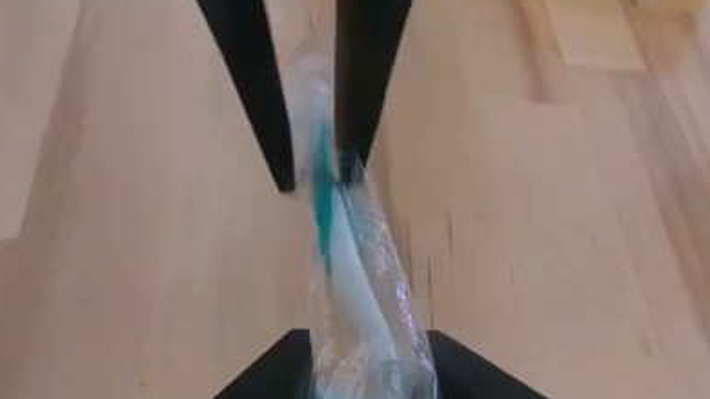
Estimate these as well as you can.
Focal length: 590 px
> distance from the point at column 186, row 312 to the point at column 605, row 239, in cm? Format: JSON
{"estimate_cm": 16.4}
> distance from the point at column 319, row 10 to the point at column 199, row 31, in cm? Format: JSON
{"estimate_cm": 5.9}
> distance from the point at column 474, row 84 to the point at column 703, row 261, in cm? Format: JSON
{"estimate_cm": 12.1}
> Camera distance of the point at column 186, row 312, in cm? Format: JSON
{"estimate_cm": 19.6}
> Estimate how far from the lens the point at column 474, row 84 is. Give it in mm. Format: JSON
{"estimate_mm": 280}
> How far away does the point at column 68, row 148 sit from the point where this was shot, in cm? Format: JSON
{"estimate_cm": 22.8}
